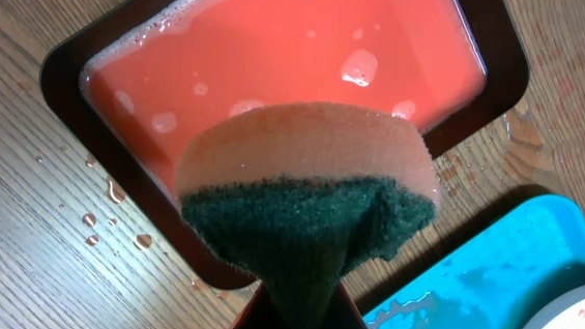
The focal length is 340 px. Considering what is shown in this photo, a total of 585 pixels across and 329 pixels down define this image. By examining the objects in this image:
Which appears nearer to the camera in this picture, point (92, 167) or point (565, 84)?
point (92, 167)

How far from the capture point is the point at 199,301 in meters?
0.28

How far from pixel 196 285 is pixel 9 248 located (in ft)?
0.44

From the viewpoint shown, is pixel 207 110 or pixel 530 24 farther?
pixel 530 24

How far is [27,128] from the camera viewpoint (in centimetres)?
23.0

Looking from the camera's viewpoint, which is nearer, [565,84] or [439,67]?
[439,67]

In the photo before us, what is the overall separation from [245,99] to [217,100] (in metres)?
0.02

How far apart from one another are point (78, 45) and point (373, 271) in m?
0.28

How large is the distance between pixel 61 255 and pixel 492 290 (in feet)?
1.23

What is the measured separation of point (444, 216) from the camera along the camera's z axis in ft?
0.97

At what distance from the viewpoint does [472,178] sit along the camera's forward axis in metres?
0.29

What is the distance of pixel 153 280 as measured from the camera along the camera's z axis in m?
0.27

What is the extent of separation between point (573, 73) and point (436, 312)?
0.24 meters

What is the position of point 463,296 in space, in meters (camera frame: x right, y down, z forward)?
(0.163, 0.126, 0.316)

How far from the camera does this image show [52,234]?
249mm

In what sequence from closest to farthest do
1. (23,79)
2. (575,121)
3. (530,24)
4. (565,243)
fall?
(23,79) → (530,24) → (575,121) → (565,243)

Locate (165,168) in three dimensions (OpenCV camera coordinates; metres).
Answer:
(-0.091, 0.003, 0.242)

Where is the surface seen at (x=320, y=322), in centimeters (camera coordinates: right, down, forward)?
(0.5, 2.9, 6.2)

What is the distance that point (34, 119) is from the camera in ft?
0.75

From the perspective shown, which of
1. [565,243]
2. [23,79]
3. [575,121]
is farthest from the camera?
[565,243]

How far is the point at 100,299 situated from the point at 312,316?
26.4 centimetres

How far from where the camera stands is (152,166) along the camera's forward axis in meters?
0.24

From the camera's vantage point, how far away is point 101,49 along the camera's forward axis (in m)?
0.21
